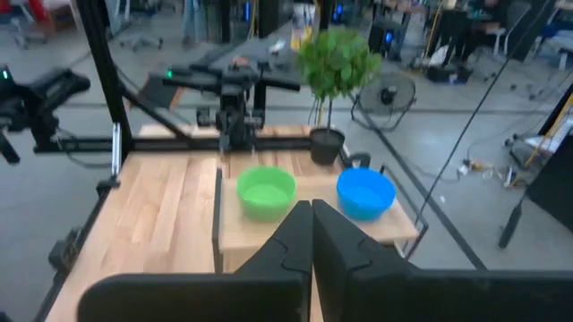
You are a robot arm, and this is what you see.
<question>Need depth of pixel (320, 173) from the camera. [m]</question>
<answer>0.943</answer>
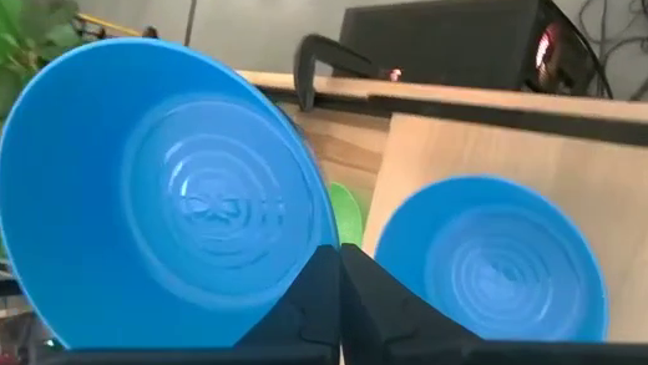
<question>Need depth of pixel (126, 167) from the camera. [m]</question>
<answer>0.147</answer>
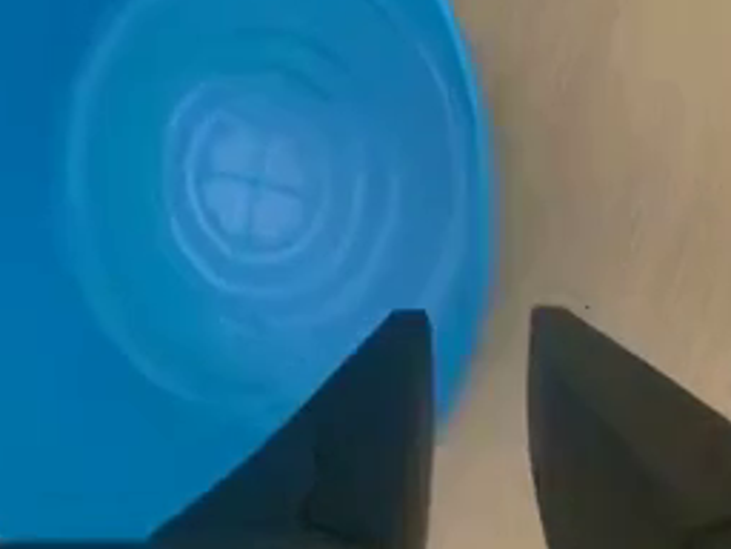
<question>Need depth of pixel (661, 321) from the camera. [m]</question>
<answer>0.151</answer>
